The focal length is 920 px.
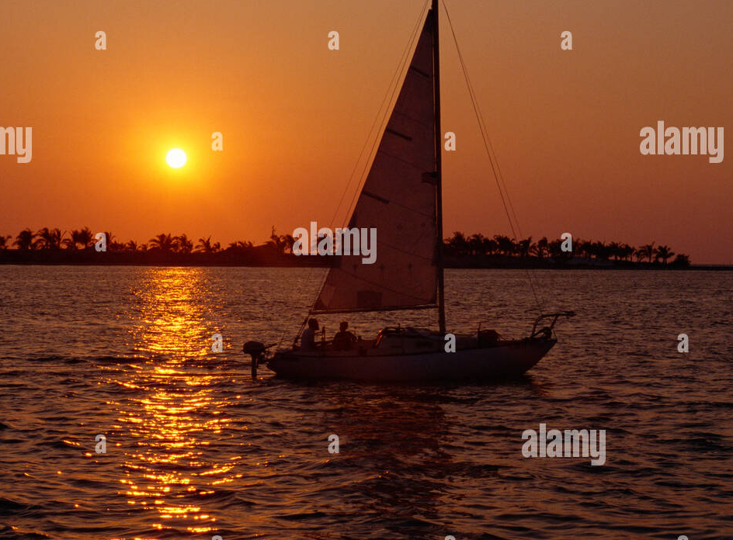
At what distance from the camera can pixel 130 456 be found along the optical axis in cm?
2310

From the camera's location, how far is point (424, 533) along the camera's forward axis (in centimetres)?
1639

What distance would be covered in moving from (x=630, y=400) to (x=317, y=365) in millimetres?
12264

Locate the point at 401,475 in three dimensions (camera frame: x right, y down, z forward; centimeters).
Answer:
(80, 481, 2143)

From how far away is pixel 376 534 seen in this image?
16326 mm

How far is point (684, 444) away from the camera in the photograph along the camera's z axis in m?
26.4

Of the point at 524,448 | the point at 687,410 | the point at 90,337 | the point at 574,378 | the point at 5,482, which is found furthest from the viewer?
the point at 90,337

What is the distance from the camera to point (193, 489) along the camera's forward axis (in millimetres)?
19507

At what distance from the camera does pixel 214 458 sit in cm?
2316

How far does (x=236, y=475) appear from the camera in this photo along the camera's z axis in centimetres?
2102

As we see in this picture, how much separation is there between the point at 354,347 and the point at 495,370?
5913 millimetres

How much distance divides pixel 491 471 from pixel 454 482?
5.24 ft

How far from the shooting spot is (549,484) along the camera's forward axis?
2056 centimetres

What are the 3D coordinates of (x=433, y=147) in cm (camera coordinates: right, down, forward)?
(260, -475, 3585)

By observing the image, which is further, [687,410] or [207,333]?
[207,333]

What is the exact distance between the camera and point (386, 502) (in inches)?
739

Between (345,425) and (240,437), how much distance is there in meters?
3.67

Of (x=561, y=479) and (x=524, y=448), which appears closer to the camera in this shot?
(x=561, y=479)

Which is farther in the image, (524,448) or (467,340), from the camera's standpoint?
(467,340)

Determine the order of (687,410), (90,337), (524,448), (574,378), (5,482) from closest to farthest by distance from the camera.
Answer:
1. (5,482)
2. (524,448)
3. (687,410)
4. (574,378)
5. (90,337)

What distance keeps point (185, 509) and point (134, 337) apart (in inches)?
1981

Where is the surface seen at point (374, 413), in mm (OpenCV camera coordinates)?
(272, 4842, 30885)

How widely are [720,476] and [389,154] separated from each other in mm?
18487
